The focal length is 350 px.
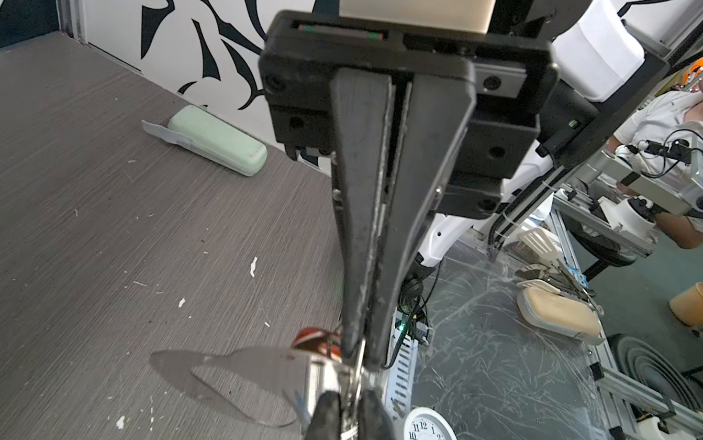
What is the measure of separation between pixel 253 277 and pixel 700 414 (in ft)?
2.919

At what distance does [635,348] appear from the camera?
3.354 feet

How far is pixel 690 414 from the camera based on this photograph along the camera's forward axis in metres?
0.693

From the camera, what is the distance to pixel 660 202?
2.235 feet

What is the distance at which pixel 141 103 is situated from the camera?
66.6 centimetres

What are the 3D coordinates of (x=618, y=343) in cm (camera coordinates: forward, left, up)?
(101.3, -75.7, -32.7)

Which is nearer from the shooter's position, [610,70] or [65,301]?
[610,70]

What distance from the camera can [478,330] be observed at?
0.641 metres

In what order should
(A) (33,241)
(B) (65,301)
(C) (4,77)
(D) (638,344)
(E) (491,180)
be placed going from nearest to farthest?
(E) (491,180), (B) (65,301), (A) (33,241), (C) (4,77), (D) (638,344)

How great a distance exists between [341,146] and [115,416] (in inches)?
16.07

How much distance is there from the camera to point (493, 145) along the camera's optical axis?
0.470ft

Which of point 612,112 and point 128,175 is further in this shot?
point 128,175

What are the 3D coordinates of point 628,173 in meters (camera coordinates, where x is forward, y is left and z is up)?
(0.657, -0.515, 0.082)

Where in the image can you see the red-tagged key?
(313, 339)

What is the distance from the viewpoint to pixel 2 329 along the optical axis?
36.7cm

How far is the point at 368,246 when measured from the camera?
3.98 inches

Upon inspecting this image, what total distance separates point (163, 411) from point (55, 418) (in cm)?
9.4

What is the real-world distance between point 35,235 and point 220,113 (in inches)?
17.98
